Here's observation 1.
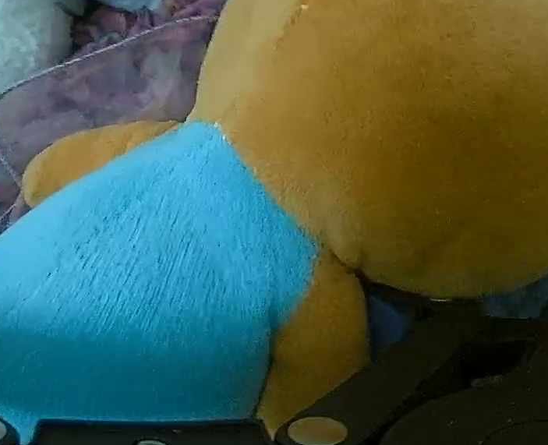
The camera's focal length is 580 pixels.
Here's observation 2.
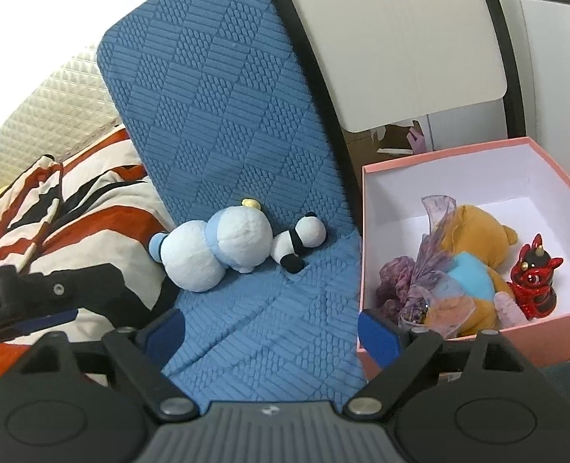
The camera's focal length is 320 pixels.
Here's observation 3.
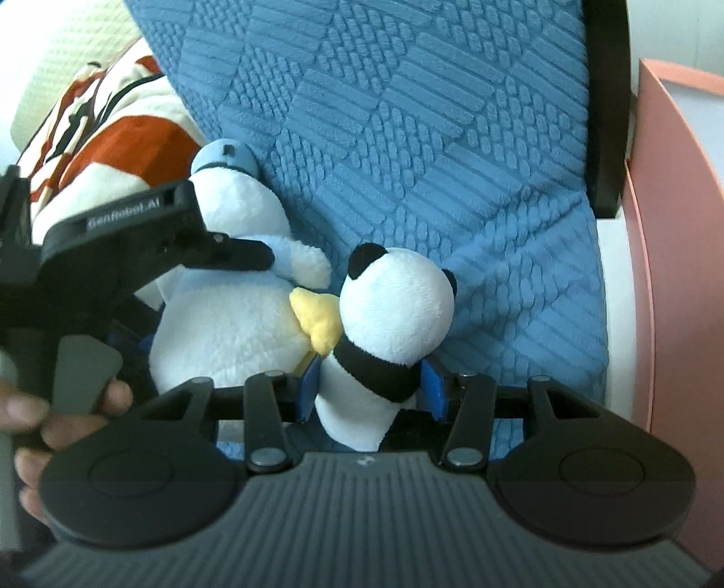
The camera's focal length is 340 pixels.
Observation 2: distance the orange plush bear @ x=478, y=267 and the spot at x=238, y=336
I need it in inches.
about 13.0 in

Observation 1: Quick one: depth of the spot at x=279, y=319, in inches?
about 4.1 in

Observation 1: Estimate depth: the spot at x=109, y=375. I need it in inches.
about 3.7 in

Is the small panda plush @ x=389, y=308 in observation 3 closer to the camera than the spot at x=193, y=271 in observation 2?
yes

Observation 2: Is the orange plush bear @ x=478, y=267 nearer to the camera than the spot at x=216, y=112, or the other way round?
the orange plush bear @ x=478, y=267

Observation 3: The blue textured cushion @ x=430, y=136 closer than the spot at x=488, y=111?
no

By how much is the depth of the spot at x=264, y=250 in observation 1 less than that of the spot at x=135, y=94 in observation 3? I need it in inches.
7.7 in

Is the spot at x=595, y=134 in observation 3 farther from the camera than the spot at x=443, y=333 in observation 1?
yes

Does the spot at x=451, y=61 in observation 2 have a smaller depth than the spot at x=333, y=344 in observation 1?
no

